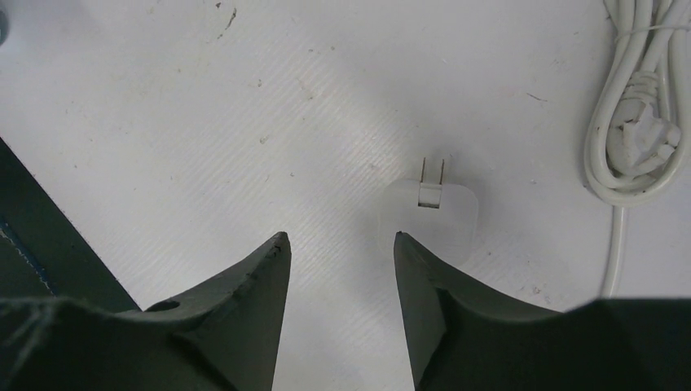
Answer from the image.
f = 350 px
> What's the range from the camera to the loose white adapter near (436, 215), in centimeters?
23.6cm
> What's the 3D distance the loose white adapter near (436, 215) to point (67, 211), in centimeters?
32.4cm
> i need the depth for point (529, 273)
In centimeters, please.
23.8cm
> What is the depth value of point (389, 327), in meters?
0.260m
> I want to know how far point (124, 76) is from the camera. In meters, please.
0.294m
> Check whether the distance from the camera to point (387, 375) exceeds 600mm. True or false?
false
